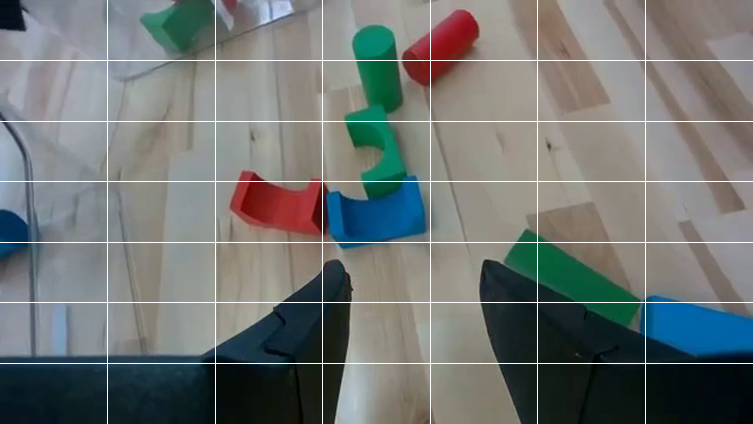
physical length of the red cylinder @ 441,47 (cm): 7
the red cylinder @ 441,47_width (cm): 3
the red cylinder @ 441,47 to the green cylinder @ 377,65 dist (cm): 7
